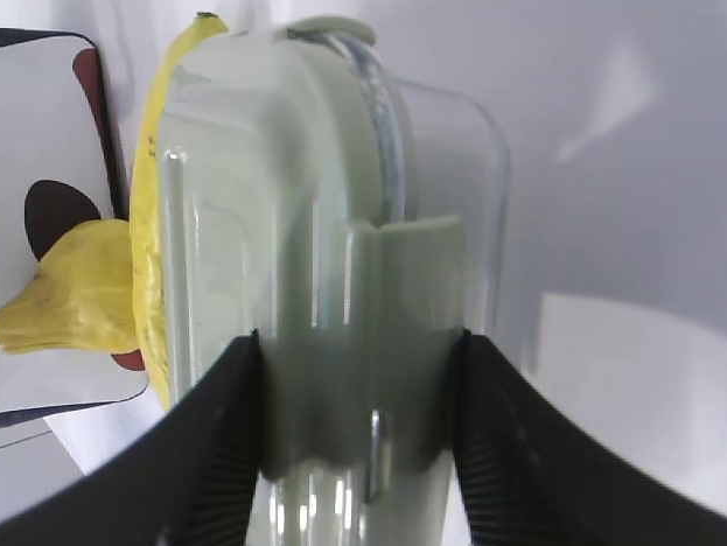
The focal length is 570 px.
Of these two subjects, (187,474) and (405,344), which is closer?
(187,474)

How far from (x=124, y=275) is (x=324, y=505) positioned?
0.747 ft

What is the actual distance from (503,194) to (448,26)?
0.05 meters

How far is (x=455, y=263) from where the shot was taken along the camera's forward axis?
0.10 metres

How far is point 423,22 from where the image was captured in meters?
0.15

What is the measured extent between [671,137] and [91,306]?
0.28m

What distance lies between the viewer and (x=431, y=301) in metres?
0.10

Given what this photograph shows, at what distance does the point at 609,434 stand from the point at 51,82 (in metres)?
0.36

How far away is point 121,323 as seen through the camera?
306mm

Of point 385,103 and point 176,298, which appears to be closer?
point 385,103

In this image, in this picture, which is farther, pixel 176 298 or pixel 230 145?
pixel 176 298

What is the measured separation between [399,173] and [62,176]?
0.31 meters

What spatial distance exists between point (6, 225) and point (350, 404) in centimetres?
29.9

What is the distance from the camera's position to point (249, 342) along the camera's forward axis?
109 mm

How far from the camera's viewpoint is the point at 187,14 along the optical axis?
26.2 centimetres

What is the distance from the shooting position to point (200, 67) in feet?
0.43

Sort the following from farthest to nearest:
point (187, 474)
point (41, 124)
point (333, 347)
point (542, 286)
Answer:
1. point (41, 124)
2. point (542, 286)
3. point (333, 347)
4. point (187, 474)

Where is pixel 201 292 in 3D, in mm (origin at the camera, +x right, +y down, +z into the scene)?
(-40, 5, 143)

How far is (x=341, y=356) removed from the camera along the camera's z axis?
0.10m

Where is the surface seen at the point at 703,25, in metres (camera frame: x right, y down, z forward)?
(0.061, -0.045, 0.103)

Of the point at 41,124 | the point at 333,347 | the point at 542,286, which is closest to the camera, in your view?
the point at 333,347

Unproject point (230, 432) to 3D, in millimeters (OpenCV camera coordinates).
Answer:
(-19, 23, 85)

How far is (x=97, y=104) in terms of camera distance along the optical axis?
36.6 cm
